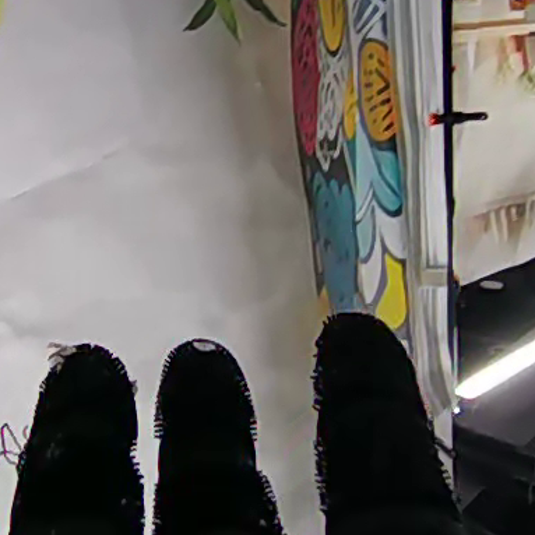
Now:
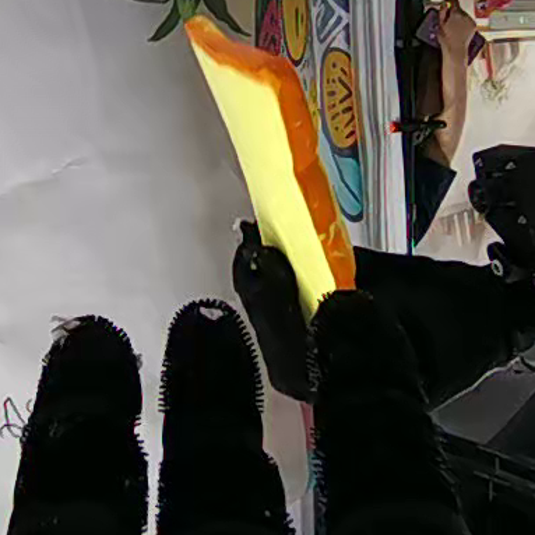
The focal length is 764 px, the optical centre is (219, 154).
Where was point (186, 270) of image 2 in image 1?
[226, 265]
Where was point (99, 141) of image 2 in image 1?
[136, 133]
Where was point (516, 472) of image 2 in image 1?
out of view
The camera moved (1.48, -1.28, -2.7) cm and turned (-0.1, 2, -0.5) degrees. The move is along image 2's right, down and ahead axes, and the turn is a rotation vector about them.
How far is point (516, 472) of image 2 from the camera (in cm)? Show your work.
Match in image 1: out of view, so can't triangulate
Depth by eye: about 392.7 cm
